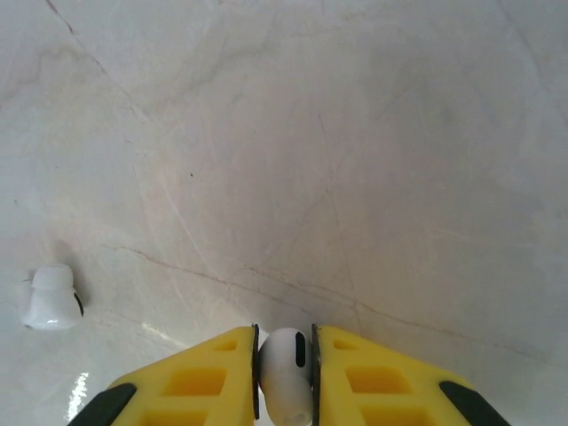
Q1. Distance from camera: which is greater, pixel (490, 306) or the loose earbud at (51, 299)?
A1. The more distant is the loose earbud at (51, 299).

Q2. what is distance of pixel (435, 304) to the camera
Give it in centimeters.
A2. 8.0 centimeters, roughly.

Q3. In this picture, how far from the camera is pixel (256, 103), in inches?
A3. 3.2 inches.

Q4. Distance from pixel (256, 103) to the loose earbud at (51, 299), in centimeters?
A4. About 9.5 centimeters, straight-line.

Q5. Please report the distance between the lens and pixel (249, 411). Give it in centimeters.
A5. Roughly 6.8 centimeters from the viewpoint.

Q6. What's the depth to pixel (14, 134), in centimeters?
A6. I'd estimate 11.6 centimeters.

